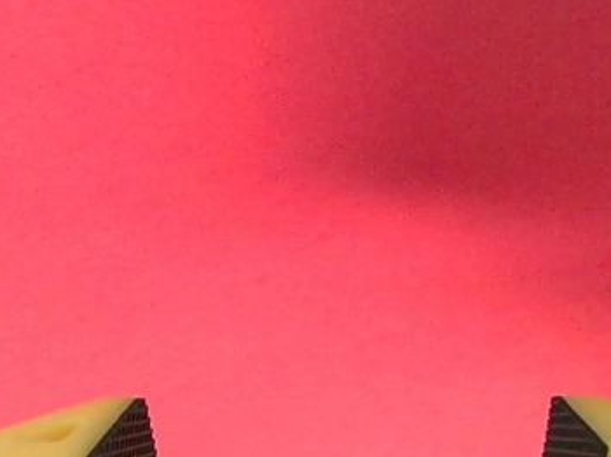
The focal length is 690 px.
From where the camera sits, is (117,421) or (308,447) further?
(308,447)

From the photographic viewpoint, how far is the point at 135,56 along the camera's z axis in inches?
5.61

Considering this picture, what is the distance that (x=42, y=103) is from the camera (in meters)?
0.157

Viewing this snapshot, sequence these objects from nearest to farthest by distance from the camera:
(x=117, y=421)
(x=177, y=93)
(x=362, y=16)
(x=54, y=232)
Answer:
(x=117, y=421) < (x=362, y=16) < (x=177, y=93) < (x=54, y=232)

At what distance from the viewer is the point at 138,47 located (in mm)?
142

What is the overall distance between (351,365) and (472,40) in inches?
2.60

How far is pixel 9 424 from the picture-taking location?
0.616 feet

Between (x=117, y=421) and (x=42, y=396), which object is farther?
(x=42, y=396)

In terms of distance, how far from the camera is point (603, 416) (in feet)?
0.266

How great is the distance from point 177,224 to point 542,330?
0.251ft

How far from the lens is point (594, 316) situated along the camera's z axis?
0.113 meters

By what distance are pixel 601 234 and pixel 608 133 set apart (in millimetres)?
17

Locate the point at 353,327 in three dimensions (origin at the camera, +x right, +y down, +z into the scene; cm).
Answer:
(0.9, 1.9, 13.5)

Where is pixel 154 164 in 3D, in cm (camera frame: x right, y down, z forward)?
(-3.2, -1.4, 14.7)

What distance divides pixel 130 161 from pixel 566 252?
0.091 metres

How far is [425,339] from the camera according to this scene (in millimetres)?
128

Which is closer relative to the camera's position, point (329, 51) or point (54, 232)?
point (329, 51)

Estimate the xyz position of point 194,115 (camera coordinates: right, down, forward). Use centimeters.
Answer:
(-2.2, -2.3, 13.9)

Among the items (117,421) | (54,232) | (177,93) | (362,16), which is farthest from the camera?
(54,232)

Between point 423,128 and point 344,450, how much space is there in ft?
0.222

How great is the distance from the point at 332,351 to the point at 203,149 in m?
0.048

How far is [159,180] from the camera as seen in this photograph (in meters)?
0.147

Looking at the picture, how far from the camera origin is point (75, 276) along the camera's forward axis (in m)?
0.165
